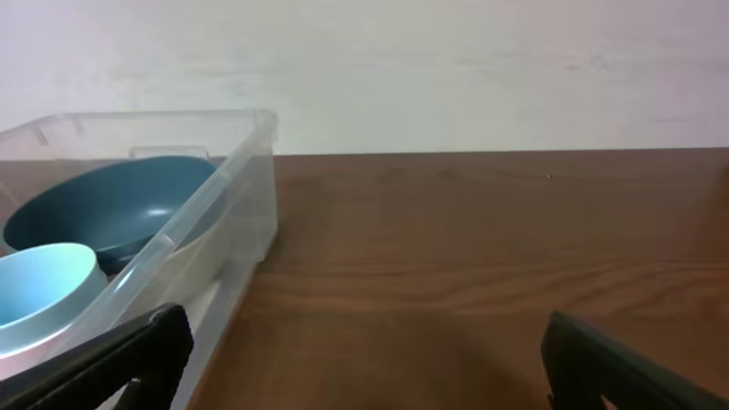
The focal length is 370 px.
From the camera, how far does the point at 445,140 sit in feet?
2.012

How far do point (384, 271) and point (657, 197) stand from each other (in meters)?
0.374

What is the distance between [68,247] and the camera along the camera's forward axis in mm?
235

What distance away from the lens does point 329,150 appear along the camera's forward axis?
0.630 m

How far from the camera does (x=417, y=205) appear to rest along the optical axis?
0.476 meters

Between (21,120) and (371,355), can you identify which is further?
(21,120)

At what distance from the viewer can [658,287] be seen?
0.330 metres

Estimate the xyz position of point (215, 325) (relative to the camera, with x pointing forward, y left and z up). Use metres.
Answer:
(0.317, 0.125, -0.105)

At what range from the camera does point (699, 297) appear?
1.042 feet

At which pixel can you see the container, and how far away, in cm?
(245, 171), 31.1 cm

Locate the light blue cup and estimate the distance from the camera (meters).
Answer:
[40,286], 0.232 meters

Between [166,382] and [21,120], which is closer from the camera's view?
[166,382]

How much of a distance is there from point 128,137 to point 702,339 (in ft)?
1.836

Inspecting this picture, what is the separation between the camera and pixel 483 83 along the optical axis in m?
0.564

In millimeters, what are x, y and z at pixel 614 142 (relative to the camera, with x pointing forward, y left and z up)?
(603, -417, 100)

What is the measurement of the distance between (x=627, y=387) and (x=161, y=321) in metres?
0.096

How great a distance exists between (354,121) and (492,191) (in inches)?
9.61

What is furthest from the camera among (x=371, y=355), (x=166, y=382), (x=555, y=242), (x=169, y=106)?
(x=169, y=106)

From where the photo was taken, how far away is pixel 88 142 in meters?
0.405

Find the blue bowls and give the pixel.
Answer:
(108,205)
